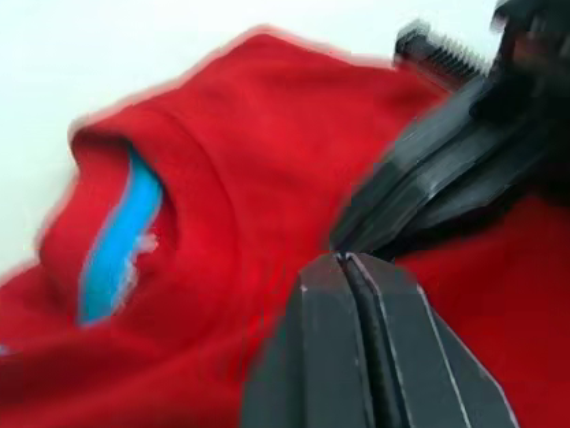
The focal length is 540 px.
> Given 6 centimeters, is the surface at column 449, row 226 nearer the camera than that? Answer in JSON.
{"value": false}
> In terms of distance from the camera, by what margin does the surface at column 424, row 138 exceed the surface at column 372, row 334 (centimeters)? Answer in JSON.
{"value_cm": 6.5}
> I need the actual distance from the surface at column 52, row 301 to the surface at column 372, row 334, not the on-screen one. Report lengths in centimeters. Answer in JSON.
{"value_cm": 9.6}
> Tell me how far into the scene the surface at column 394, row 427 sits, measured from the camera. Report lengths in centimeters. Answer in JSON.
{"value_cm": 5.8}
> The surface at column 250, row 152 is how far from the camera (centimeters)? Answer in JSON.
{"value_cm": 16.5}
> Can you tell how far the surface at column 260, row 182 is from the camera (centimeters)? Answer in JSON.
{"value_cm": 15.8}
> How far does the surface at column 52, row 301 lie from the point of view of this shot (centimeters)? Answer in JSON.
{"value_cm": 13.5}
